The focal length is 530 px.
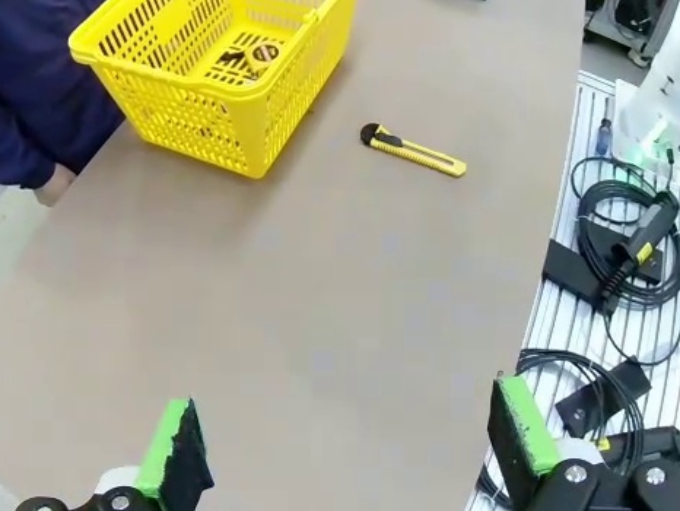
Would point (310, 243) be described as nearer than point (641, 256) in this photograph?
Yes

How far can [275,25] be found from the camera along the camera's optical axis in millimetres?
775

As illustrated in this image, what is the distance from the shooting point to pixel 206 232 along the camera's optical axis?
2.006ft

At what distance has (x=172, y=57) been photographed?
0.68 metres

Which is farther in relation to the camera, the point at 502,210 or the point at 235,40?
the point at 235,40

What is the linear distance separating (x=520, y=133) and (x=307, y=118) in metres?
0.30

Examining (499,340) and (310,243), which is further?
(310,243)

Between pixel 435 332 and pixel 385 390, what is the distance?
0.277ft

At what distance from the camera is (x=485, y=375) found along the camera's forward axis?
0.53 meters

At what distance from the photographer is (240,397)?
518 millimetres

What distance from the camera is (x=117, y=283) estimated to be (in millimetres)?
575

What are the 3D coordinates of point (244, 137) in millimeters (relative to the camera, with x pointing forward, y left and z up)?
(548, 102, 125)

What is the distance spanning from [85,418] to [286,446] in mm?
217

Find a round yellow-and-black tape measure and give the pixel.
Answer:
(263, 54)

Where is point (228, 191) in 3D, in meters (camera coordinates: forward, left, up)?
(0.640, 0.138, 0.078)

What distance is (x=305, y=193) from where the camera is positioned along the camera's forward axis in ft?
2.10

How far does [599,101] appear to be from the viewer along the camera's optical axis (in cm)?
94.4

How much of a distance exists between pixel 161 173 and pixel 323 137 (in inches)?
8.58
